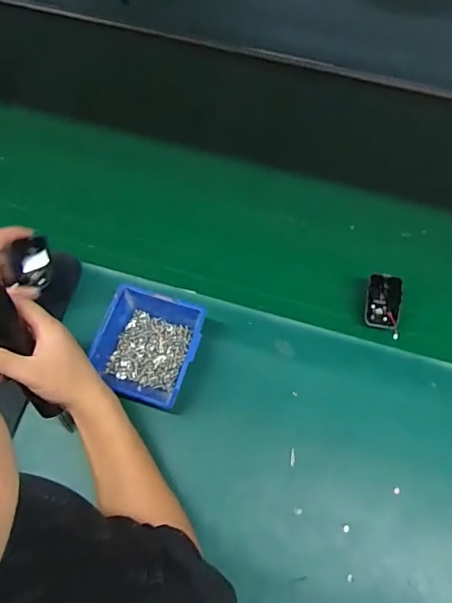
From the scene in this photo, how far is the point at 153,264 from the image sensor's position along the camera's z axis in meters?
0.653

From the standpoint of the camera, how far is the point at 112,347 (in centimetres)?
57.3

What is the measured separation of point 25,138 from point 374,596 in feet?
2.607

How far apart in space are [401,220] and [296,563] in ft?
1.610

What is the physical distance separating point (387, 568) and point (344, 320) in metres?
0.289

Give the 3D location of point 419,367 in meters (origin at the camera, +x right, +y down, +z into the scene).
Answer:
(0.246, 0.084, 0.583)

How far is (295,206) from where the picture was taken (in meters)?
0.701

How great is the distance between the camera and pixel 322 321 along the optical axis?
24.26 inches

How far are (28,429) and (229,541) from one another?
0.845ft

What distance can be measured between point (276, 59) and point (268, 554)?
0.823 m

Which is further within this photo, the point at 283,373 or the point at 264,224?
the point at 264,224

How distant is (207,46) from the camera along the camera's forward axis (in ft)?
2.910

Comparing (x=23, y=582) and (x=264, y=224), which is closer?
(x=23, y=582)

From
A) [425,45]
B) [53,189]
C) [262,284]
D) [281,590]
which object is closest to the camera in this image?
[281,590]

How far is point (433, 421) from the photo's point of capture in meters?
0.553

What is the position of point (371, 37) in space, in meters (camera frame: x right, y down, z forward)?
(0.274, -0.496, 0.862)

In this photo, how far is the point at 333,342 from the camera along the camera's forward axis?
1.969 feet

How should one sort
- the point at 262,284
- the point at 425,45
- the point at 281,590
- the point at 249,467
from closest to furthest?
the point at 281,590, the point at 249,467, the point at 262,284, the point at 425,45

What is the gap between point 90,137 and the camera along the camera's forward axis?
761 mm

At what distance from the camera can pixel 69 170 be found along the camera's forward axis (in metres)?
0.729

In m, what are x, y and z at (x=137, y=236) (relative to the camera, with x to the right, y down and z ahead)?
(-0.131, -0.096, 0.677)

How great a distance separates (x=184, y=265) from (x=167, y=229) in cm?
6.9

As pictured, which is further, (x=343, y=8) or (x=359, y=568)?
(x=343, y=8)
